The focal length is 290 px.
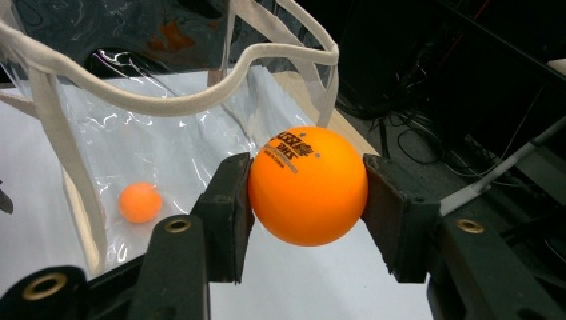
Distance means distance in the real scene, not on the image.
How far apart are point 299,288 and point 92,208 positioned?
0.21 m

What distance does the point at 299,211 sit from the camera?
7.4 cm

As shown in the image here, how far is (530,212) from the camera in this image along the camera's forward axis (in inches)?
59.81

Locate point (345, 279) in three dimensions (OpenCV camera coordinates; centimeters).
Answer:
(6.9, 13.3, 32.1)

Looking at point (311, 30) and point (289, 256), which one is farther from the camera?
point (289, 256)

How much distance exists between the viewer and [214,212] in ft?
0.20

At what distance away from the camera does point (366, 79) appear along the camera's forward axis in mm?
1560

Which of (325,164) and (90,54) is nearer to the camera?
(325,164)

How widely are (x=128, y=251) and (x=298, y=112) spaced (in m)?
0.33

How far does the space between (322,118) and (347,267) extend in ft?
0.59

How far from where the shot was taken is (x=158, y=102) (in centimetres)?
12.7

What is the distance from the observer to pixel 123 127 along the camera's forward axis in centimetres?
36.8

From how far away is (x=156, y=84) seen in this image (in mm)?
424

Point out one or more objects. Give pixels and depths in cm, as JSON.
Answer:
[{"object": "orange ball", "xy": [307, 184], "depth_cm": 7.3}, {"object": "bag", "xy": [166, 100], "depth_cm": 12.8}]

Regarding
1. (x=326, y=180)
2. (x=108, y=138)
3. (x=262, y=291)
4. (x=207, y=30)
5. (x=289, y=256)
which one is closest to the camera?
(x=326, y=180)

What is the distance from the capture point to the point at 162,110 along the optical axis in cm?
12.9

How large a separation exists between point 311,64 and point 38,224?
0.30 meters

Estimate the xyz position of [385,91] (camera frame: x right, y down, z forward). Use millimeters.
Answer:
(580, -386, 1638)
